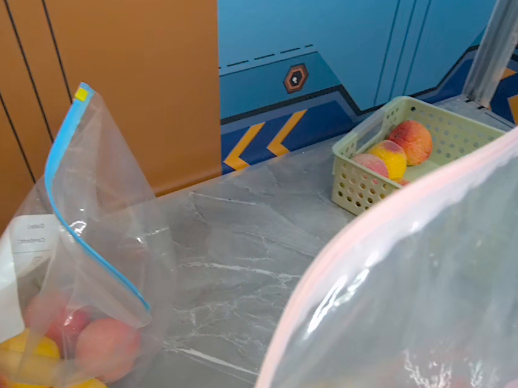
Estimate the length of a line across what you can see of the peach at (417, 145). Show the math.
Physical span ≈ 6.5 cm
Opposite edges: (400, 124), (427, 158)
Span in pixels = √((427 - 400)² + (158 - 124)²) = 43 px
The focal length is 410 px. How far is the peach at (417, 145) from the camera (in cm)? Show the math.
Depth = focal length · physical span / span in pixels = 410 · 6.5 / 43 = 62.0 cm
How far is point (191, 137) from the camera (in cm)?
61.2
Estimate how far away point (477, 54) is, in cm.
81.5
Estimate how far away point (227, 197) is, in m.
0.62
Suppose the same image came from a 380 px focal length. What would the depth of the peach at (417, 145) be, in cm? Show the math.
Depth = focal length · physical span / span in pixels = 380 · 6.5 / 43 = 57.4 cm
